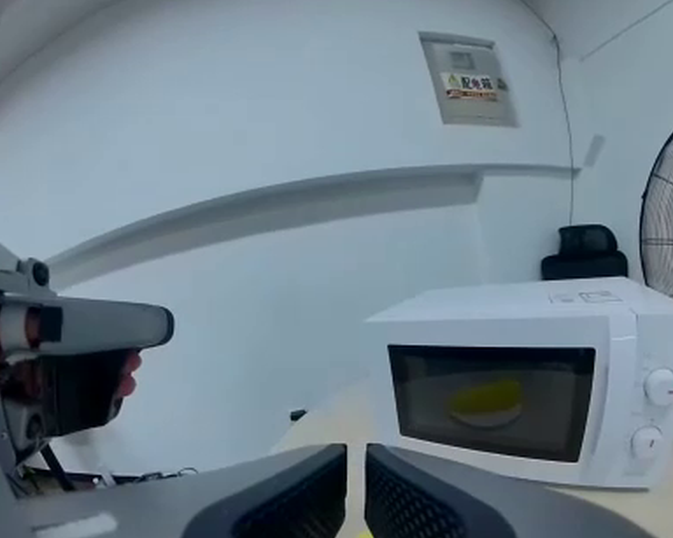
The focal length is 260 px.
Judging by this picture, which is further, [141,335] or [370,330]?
[370,330]

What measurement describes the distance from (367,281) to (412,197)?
473 mm

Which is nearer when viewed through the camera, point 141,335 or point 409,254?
point 141,335

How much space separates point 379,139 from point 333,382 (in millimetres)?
1160

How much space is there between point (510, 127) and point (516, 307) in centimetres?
132.6

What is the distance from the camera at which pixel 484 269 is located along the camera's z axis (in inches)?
49.81

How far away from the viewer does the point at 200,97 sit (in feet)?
3.613

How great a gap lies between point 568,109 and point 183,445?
296.6 centimetres

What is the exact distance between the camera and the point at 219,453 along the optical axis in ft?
3.986

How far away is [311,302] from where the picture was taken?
1.250 m

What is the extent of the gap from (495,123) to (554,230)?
63.8 cm

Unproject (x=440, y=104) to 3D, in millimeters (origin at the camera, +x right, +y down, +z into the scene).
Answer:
(473, -801, 1142)

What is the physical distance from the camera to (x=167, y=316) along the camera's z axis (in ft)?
0.504

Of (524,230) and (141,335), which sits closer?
(141,335)

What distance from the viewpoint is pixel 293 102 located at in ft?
3.645

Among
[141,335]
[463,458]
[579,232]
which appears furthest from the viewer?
[579,232]

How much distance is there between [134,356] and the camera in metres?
0.161

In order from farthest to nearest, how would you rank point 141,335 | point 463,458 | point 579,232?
point 579,232
point 463,458
point 141,335

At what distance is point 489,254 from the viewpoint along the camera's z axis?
4.057 ft

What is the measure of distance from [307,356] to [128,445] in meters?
1.343

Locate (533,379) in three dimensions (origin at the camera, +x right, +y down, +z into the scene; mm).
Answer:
(236, 124, 247)

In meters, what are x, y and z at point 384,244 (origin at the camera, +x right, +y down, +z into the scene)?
(0.229, -0.121, 1.267)

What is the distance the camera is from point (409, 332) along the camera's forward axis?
34.5cm
